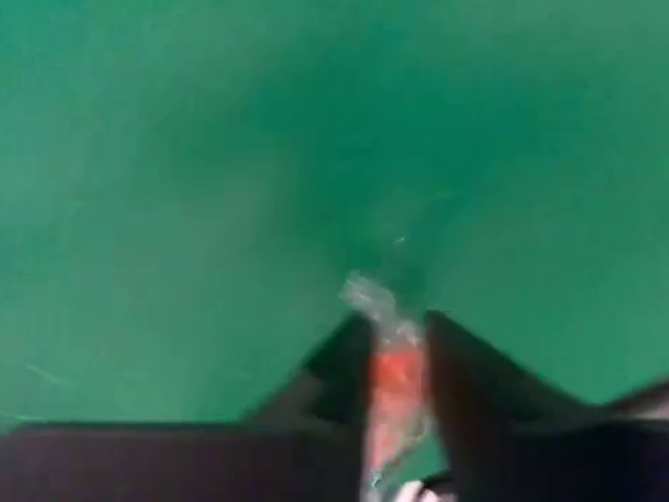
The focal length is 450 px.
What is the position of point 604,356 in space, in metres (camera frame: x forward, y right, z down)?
(0.133, 0.083, 0.032)

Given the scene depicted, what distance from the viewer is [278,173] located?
4.15 inches

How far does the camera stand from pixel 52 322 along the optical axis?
0.435 ft

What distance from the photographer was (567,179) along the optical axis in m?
0.103

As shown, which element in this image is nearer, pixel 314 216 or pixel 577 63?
pixel 577 63

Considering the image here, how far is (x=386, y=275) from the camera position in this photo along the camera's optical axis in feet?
0.389

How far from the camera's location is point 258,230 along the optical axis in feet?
0.374

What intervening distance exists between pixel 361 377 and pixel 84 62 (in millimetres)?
83

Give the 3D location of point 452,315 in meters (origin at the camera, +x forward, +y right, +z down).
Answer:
(0.125, 0.033, 0.018)

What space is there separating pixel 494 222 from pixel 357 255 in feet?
0.116

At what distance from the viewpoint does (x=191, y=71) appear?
0.094 metres

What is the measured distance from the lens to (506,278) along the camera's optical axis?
12.0cm

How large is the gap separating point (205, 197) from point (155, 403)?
0.263 ft

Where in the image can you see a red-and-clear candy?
[392, 384]

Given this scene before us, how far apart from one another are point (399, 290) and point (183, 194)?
60 millimetres

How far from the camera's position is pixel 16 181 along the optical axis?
10.9 cm

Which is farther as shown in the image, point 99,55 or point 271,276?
point 271,276
